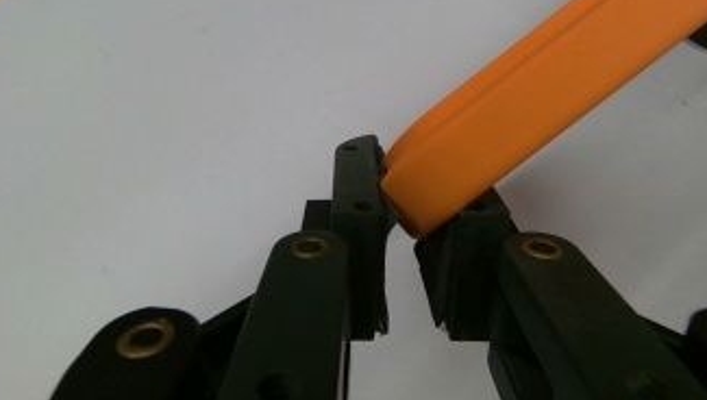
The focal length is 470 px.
Operator: Looking at this photo, would you say the spot at (203,214) is nearer to the camera than the spot at (523,253)?
Robot: No.
Operator: Nearer to camera: the spot at (397,242), or the spot at (259,303)?
Robot: The spot at (259,303).
Operator: Is the spot at (616,277) or is the spot at (153,240) the farther one from the camera?
Robot: The spot at (153,240).
Operator: depth of the spot at (214,142)
Robot: 26.6 cm.
Operator: Now find how far the spot at (203,214) is from the spot at (397,242).
Robot: 10.4 cm.
